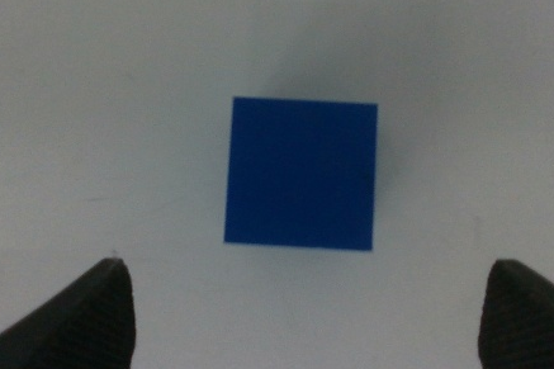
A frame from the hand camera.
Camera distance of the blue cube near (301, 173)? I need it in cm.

That's 18.7 cm.

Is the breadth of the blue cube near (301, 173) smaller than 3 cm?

No

